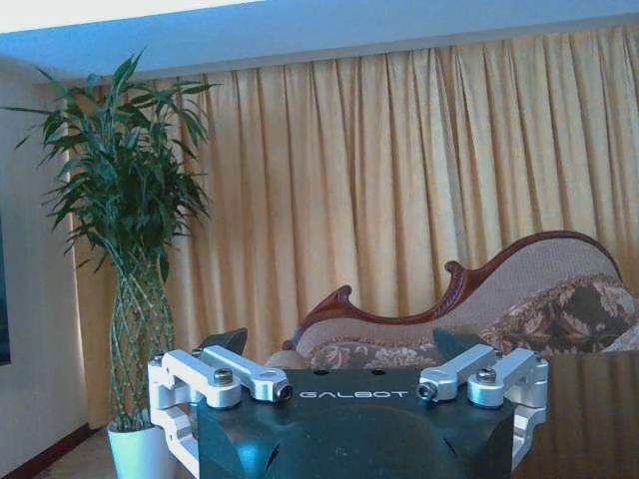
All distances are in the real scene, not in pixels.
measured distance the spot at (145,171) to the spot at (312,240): 110.7 centimeters
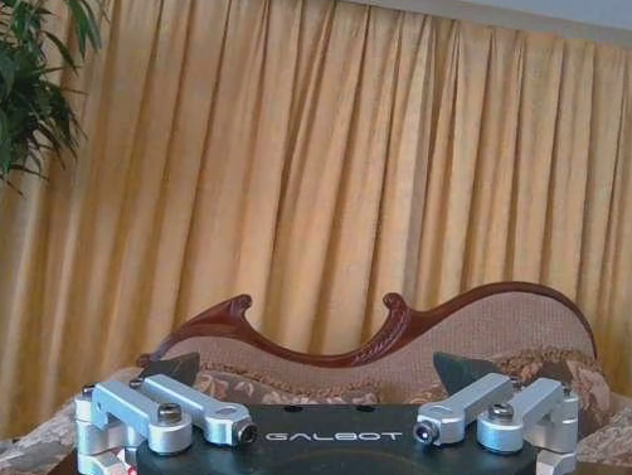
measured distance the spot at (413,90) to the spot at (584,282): 128.9 centimeters
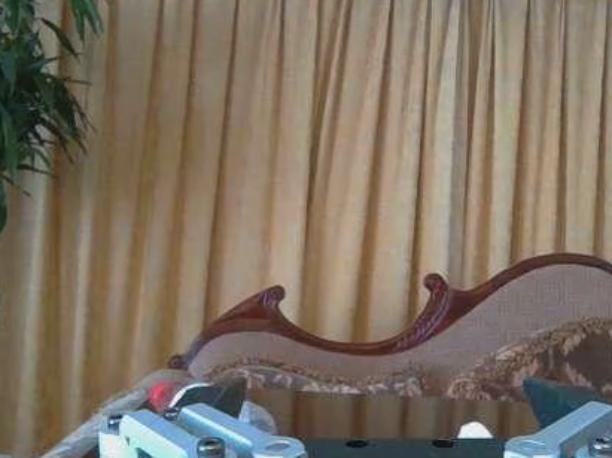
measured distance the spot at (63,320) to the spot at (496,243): 191.8 centimeters
